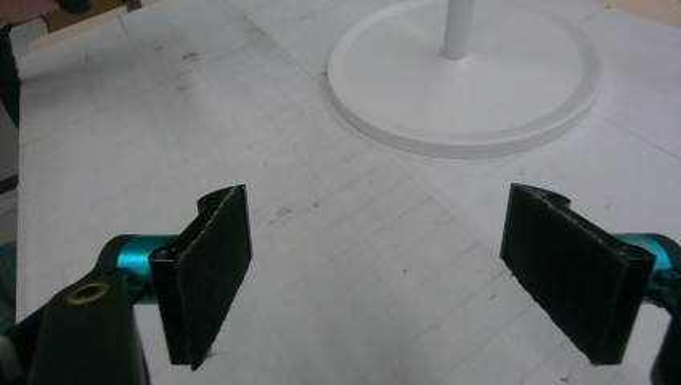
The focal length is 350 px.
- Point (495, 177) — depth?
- Along the camera's viewing axis, point (495, 177) is 0.214 m out.
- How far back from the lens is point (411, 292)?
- From where the picture was taken, point (411, 292) is about 0.177 m away.
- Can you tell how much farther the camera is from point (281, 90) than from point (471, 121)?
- The additional distance from the camera to point (281, 90), beyond point (471, 121), is 0.069 m.
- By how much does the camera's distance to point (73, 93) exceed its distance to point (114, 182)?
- Depth-wise, point (73, 93) exceeds point (114, 182) by 0.089 m.
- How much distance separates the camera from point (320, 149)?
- The camera is separated from point (320, 149) by 0.249 m.
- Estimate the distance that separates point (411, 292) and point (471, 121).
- A straight line from point (411, 292) to point (471, 121) would be 0.123 m long.
